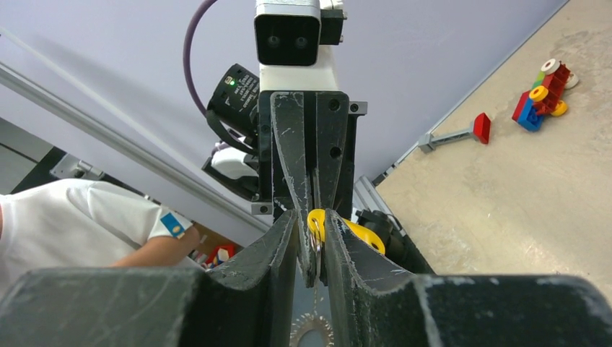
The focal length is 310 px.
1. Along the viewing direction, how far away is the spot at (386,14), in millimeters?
I'd estimate 689 millimeters.
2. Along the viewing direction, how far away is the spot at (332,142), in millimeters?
I'd estimate 204 millimeters.
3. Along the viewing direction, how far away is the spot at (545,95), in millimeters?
I'd estimate 550 millimeters.
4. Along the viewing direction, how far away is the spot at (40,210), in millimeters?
I'd estimate 669 millimeters.
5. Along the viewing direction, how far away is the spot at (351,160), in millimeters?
I'd estimate 235 millimeters.
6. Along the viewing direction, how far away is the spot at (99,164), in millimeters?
I'd estimate 793 millimeters.
